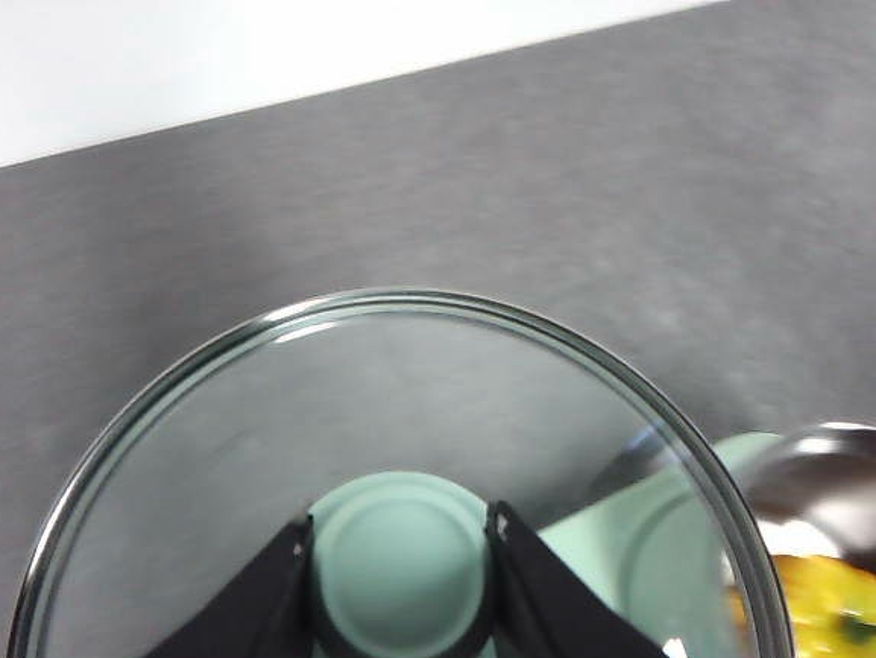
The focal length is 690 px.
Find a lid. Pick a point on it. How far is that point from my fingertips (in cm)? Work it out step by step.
Where the fingertips would meet: at (407, 531), depth ≈ 12.3 cm
Lid: at (453, 403), depth ≈ 40.7 cm
Forward = object depth − fingertip depth = 40.7 − 12.3 = 28.4 cm
Right of the fingertips ≈ 3.0 cm
Down from the fingertips ≈ -0.7 cm
Straight-line distance = √(forward² + right² + down²) = √(28.4² + 3.0² + (-0.7)²) = 28.6 cm
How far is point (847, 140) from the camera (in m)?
0.606
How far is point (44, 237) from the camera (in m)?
0.452
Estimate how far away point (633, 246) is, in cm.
51.9
